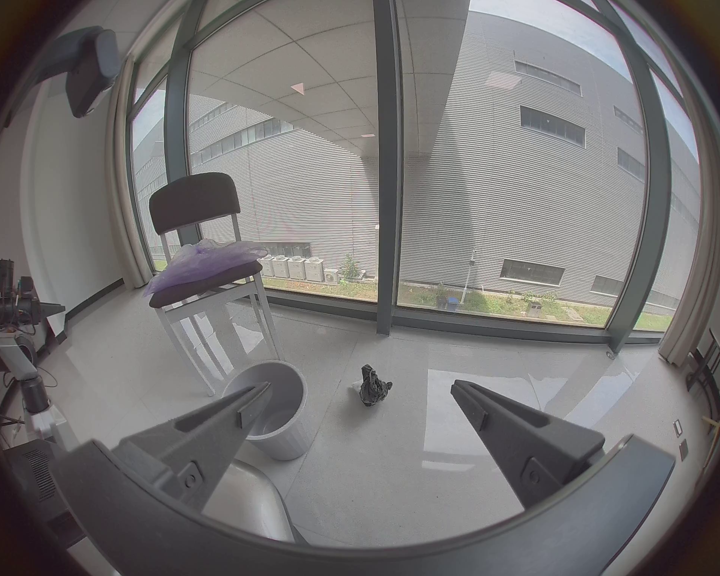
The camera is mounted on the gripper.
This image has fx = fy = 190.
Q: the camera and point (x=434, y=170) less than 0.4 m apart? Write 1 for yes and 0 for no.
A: 0
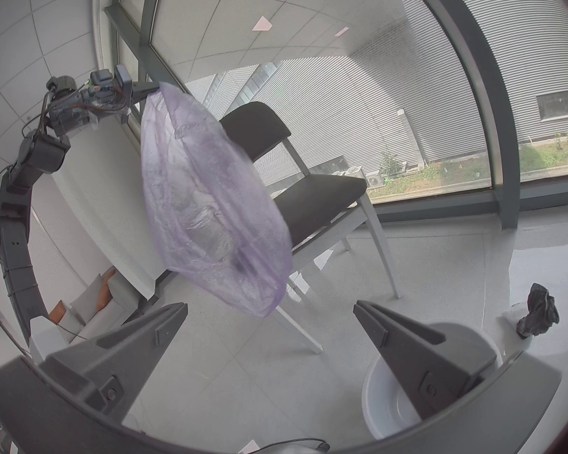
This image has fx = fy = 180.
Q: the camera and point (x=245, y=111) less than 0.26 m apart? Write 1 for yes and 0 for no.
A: 0
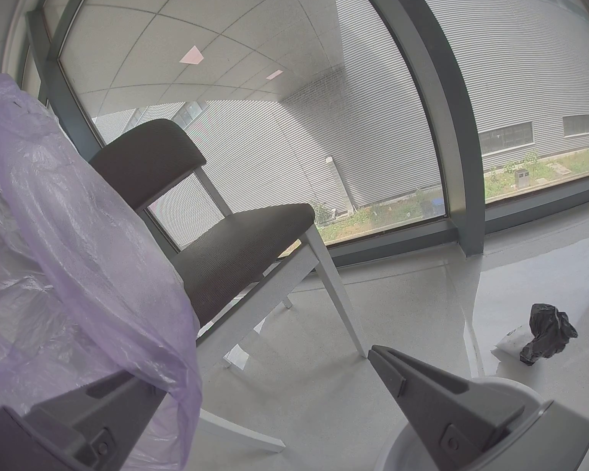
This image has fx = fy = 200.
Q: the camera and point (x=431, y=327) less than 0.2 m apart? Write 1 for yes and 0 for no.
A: 0
